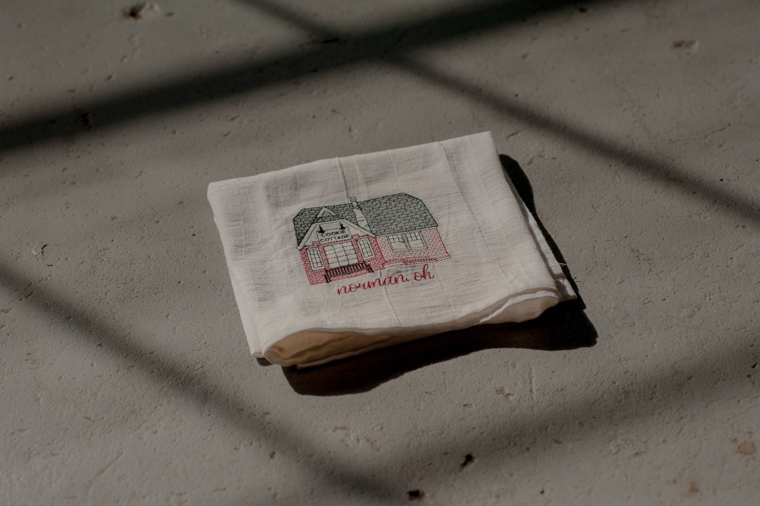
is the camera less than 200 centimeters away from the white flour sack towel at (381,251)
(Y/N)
Y
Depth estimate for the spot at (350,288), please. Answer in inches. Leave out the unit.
31.0
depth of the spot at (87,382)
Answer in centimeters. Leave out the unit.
76.9
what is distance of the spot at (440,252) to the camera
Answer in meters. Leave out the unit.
0.814
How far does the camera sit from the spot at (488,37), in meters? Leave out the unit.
1.053
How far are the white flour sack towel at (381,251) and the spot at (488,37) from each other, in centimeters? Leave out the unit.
33.9
